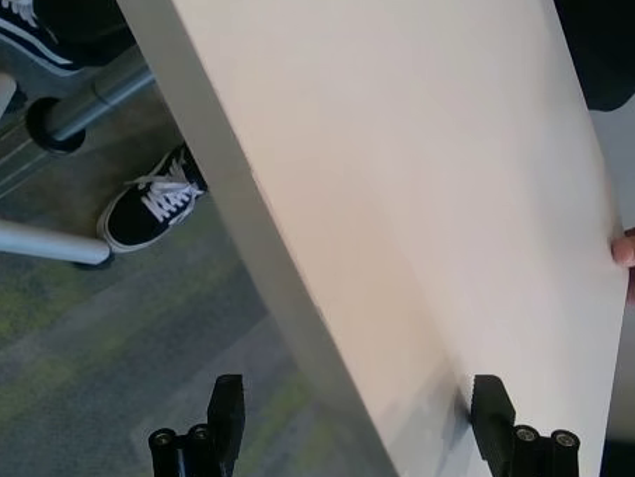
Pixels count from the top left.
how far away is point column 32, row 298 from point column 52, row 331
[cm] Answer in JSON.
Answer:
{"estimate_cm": 6}
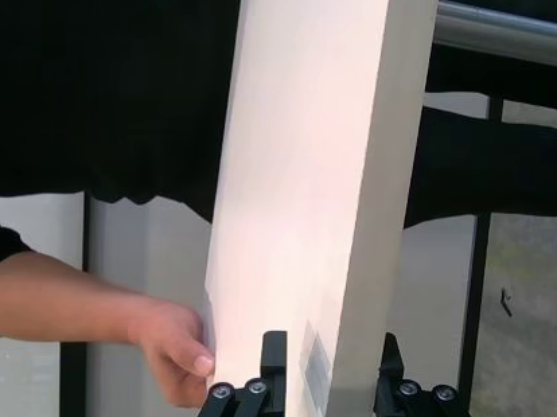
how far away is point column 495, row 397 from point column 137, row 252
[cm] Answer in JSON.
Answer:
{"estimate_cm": 98}
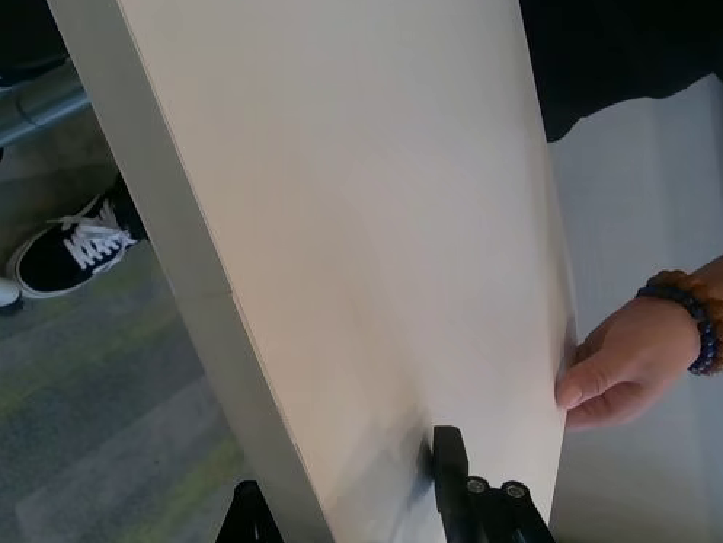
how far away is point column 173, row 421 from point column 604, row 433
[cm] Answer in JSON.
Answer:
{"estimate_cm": 98}
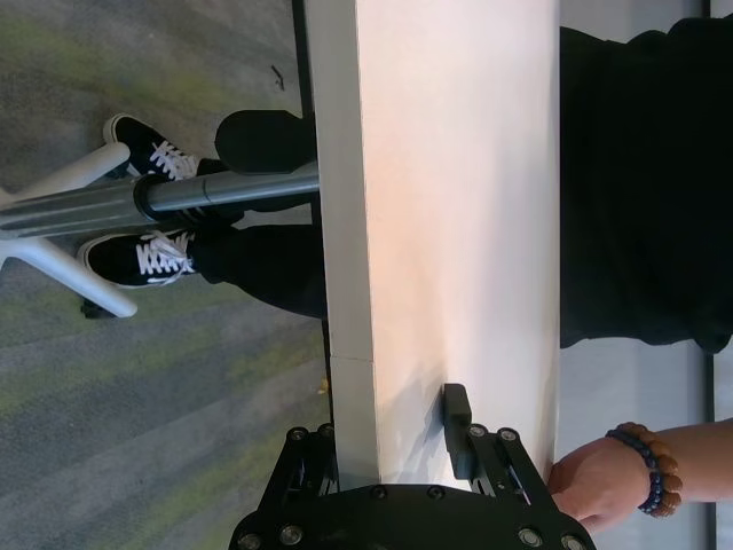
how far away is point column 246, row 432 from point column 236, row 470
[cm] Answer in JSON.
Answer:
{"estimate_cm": 9}
